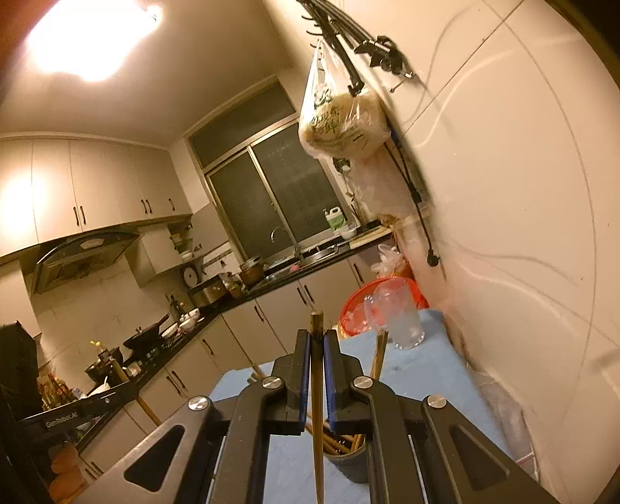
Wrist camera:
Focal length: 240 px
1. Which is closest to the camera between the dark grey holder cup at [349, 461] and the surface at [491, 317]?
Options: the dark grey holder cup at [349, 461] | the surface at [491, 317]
the dark grey holder cup at [349, 461]
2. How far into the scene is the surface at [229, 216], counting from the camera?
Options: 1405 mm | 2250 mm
2250 mm
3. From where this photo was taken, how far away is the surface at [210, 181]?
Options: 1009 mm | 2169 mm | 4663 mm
2169 mm
